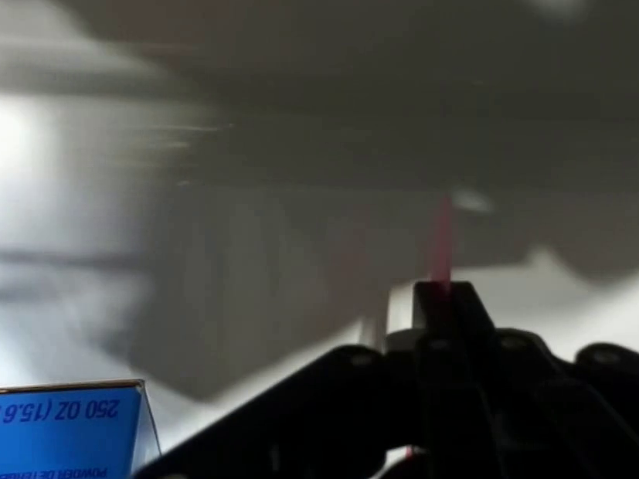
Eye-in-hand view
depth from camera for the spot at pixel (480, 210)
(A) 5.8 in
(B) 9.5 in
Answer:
B
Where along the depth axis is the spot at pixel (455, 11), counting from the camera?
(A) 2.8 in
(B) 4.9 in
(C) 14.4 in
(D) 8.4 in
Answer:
D
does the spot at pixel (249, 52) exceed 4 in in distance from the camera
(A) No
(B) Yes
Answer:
B
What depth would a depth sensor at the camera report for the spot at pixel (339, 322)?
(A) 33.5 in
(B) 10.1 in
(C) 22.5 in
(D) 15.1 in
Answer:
B
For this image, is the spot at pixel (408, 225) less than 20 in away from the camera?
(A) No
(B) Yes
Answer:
B
